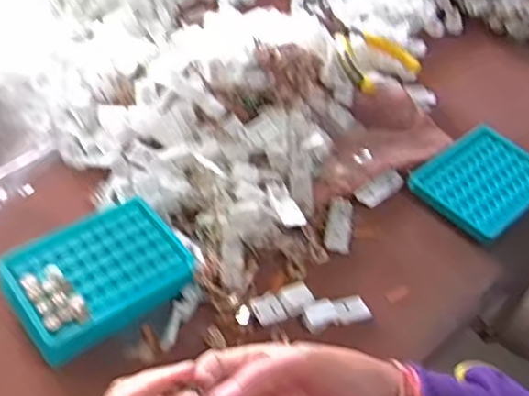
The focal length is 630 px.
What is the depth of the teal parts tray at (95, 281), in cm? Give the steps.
Edge pixels: (17, 318), (170, 227)
Actual size ≈ 14.5 cm
Size in the image = √((170 − 17)² + (318 − 227)²) = 178 px
Distance from the camera = focal length × actual size / size in the image = 630 × 14.5 / 178 = 51.3 cm
